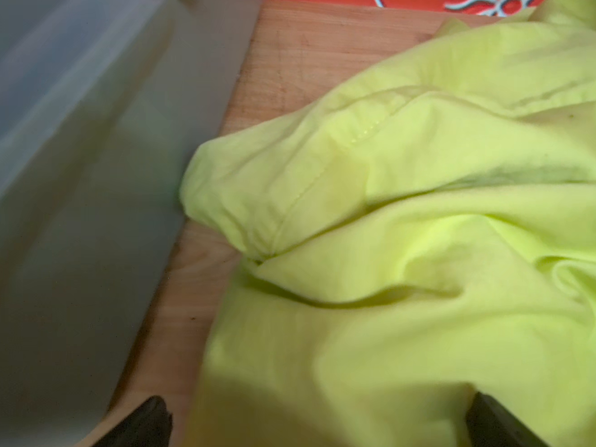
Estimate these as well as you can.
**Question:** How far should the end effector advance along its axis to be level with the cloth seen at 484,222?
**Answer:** 3 centimetres

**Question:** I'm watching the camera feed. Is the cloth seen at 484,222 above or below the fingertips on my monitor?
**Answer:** above

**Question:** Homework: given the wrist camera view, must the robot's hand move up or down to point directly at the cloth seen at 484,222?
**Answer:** up

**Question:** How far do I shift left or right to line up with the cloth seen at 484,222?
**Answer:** 6 centimetres right

